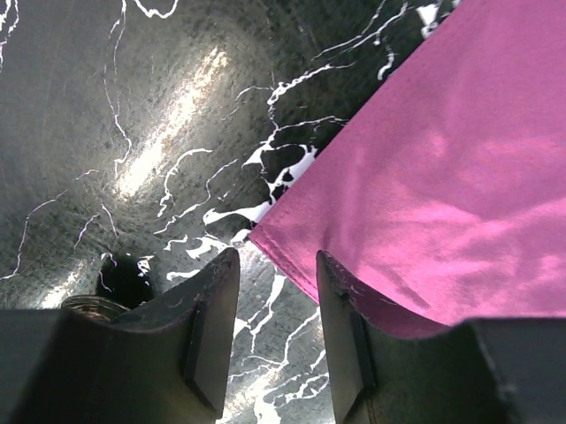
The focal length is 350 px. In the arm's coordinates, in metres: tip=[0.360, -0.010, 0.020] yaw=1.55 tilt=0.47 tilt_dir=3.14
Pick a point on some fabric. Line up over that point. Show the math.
Fabric: at (435, 196)
Where the gripper would land: (280, 248)
Offset right in the image ≈ 0.066 m
Offset up in the image ≈ 0.026 m
Image right, in the arm's axes = (cos(yaw), sin(yaw)) = (cos(1.55), sin(1.55)) = (0.021, 1.000)
Image up, in the arm's axes = (-sin(yaw), cos(yaw)) = (-1.000, 0.021)
Move = offset right × image right + offset up × image up = 0.066 × (0.021, 1.000) + 0.026 × (-1.000, 0.021) = (-0.025, 0.067) m
Target = tip + move = (0.360, -0.010) + (-0.025, 0.067) = (0.335, 0.057) m
Distance to move = √((-0.025)² + 0.067²) = 0.072 m
Lined up to begin with (within 0.02 m)? 0.072 ≥ 0.02, so no
